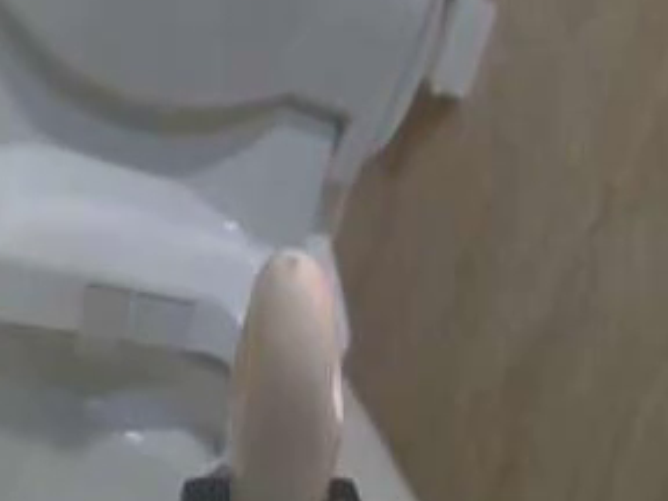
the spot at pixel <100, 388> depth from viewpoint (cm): 49
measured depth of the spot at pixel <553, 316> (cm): 82
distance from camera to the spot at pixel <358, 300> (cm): 103
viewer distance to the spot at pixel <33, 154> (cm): 43
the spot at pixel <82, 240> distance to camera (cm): 42
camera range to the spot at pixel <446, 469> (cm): 89
